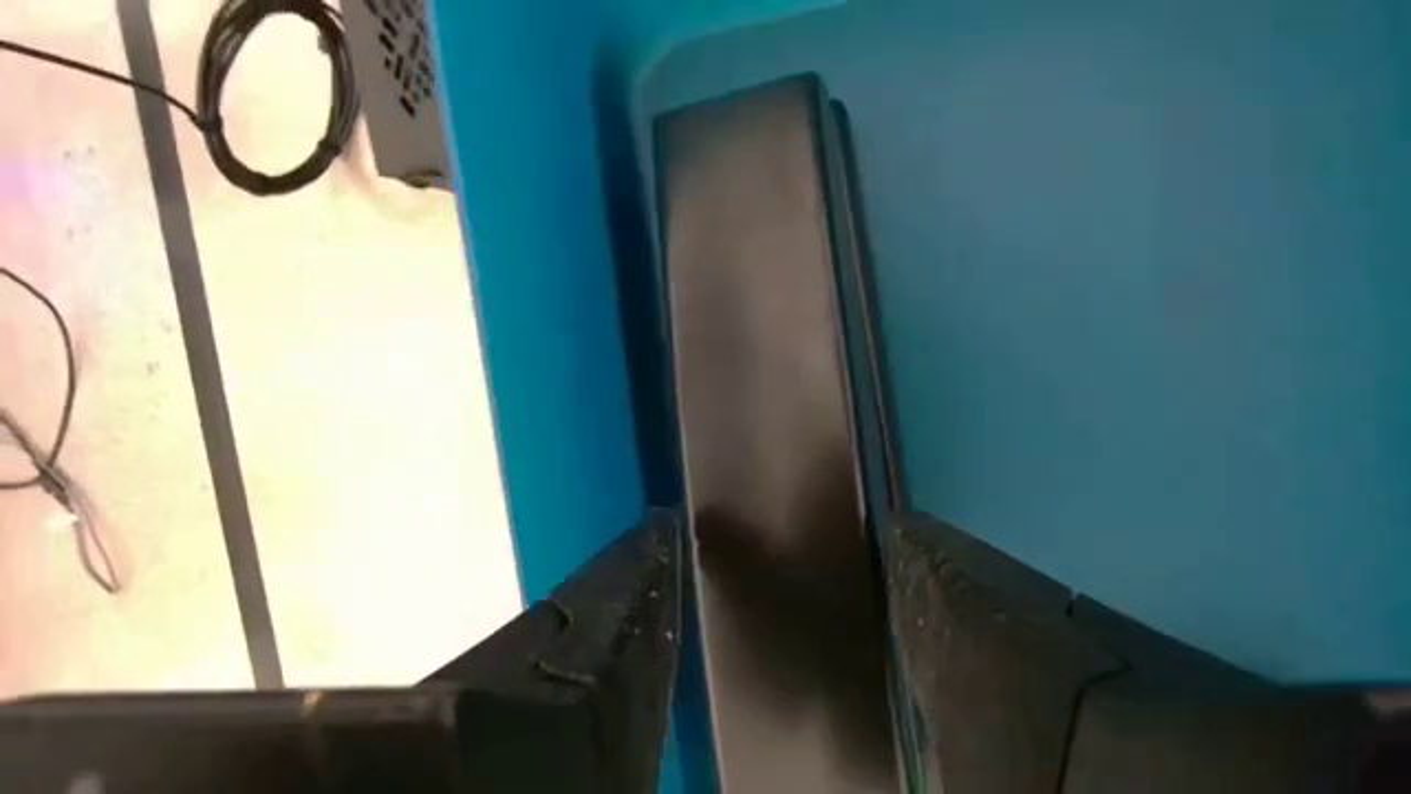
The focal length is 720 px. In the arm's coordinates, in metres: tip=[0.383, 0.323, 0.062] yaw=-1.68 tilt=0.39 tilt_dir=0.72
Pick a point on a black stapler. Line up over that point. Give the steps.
Black stapler: pixel (770, 378)
Going straight down, the gripper lands at: (789, 514)
Error right in the image ~ -0.004 m
Error up in the image ~ 0.023 m
Image right, in the arm's axes = (cos(yaw), sin(yaw)) = (cos(-1.68), sin(-1.68)) = (-0.109, -0.994)
Image up, in the arm's axes = (-sin(yaw), cos(yaw)) = (0.994, -0.109)
Move = error right * image right + error up * image up = -0.004 * (-0.109, -0.994) + 0.023 * (0.994, -0.109) = (0.023, 0.001) m
New position = tip + move = (0.383, 0.323) + (0.023, 0.001) = (0.406, 0.324) m
Length of the move = sqrt(0.023**2 + 0.001**2) = 0.023 m
Lined up to begin with (within 0.02 m)? 0.023 >= 0.02, so no
